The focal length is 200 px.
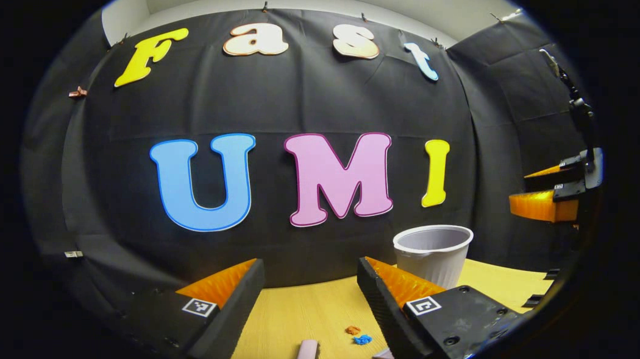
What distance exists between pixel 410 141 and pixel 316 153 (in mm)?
347

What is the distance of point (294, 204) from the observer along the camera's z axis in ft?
1.696

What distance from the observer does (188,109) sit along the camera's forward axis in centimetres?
41.1

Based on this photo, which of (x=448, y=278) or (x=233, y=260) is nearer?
(x=448, y=278)

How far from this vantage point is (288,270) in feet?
1.822

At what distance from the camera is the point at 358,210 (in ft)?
1.871

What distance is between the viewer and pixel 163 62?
0.369 meters

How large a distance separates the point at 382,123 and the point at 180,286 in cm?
95.0

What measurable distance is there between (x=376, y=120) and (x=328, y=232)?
1.403ft

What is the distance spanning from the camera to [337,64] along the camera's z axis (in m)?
0.552

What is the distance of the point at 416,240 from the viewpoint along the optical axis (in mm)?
458

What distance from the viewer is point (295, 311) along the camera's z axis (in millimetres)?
451

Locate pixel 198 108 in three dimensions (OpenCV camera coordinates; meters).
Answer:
(-0.327, -0.218, 0.420)

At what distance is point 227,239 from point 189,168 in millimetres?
243

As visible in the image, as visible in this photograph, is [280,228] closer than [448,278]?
No

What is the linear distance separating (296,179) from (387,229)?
364mm

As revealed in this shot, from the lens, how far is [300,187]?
20.26 inches

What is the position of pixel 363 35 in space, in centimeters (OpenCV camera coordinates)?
(20.0, -67.8, 58.7)

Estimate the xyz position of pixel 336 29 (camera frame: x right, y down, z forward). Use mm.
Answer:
(83, -689, 564)

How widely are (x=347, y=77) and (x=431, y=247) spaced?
0.646 metres

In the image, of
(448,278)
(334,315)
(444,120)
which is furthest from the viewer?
(444,120)

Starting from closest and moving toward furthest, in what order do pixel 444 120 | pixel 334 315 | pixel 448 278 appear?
pixel 448 278, pixel 334 315, pixel 444 120
